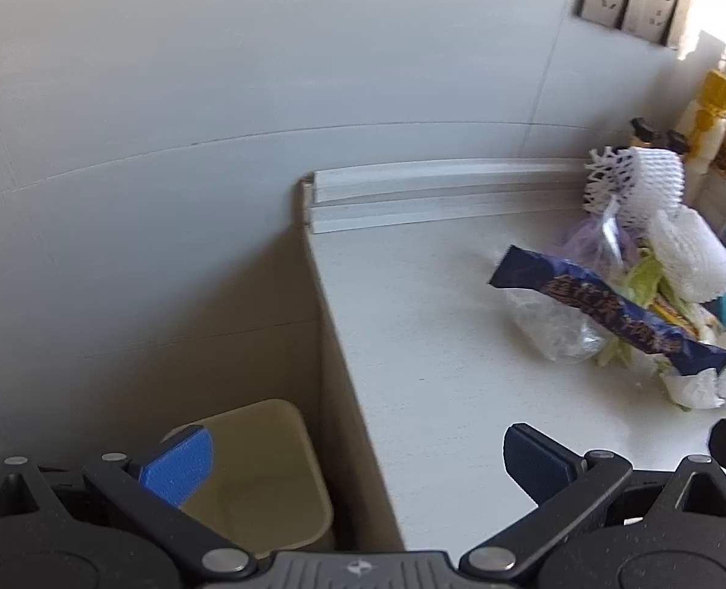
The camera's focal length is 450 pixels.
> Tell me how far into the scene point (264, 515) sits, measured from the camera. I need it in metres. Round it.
0.69
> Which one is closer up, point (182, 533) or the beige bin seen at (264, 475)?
point (182, 533)
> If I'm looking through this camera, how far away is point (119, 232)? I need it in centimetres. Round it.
42
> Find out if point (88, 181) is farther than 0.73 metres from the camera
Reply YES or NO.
NO.
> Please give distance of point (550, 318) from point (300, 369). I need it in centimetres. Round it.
44
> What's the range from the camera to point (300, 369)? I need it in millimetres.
713
